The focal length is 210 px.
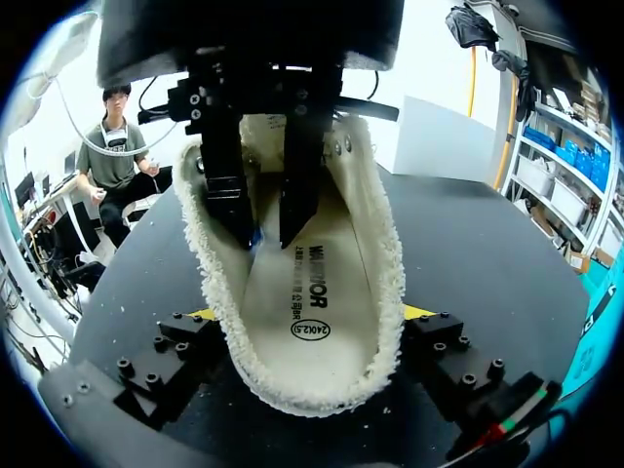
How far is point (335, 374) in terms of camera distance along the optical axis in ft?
0.224

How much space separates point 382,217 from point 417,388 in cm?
9.4

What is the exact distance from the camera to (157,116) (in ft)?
0.227

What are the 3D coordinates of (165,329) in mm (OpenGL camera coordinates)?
(-61, -40, -62)

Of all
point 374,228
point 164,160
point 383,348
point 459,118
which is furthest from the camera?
point 164,160

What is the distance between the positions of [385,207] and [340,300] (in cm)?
5.2

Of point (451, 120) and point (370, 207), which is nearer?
point (370, 207)

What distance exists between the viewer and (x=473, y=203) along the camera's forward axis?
26.1 cm

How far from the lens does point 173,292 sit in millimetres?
120

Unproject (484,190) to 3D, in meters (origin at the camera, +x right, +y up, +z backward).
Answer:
(0.369, 0.089, -0.322)

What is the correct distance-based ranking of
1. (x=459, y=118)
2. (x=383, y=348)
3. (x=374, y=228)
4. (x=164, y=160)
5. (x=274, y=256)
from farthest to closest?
(x=164, y=160)
(x=459, y=118)
(x=274, y=256)
(x=374, y=228)
(x=383, y=348)

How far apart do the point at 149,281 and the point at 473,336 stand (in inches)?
9.76

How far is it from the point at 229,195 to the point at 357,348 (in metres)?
0.099

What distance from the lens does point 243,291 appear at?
103 mm

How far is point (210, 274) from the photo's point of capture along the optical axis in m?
0.077

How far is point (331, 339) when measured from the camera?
8.4 centimetres

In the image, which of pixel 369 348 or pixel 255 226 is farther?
pixel 255 226

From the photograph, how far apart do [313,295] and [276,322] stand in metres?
0.025

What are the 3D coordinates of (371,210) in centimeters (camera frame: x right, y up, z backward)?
(2.7, 1.0, -9.1)

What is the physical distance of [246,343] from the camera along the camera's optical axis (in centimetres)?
6.7

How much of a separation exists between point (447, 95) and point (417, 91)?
0.254 metres

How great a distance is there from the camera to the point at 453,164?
1.072 feet

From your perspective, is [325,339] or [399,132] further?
[399,132]
